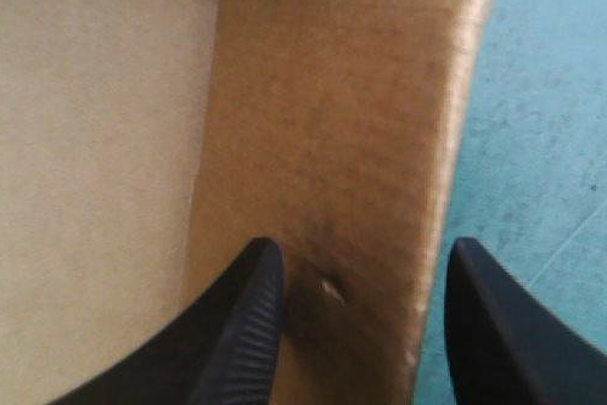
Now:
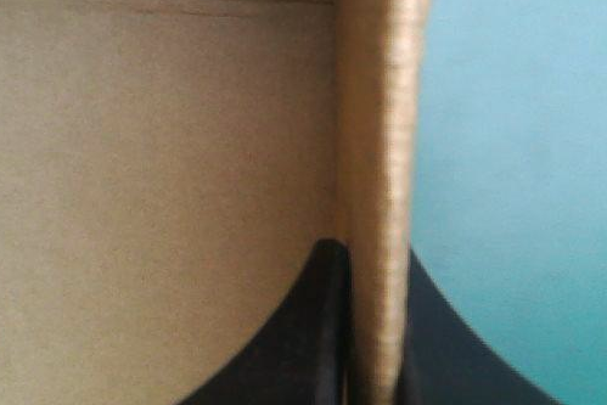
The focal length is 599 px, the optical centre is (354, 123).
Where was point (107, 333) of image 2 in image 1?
out of view
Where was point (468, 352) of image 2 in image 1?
on the gripper
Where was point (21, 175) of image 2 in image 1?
out of view
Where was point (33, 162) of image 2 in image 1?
out of view
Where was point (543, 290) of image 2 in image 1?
out of view
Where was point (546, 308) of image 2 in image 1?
out of view
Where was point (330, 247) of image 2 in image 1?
on the gripper
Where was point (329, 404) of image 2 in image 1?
on the gripper
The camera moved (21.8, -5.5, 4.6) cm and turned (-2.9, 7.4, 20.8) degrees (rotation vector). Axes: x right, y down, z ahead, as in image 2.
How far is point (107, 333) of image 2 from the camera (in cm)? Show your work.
In image 1: out of view, so can't triangulate
Depth ≈ 17.6 cm
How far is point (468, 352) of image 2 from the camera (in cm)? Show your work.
In image 1: it moves with the camera, so can't triangulate
Depth ≈ 7.9 cm
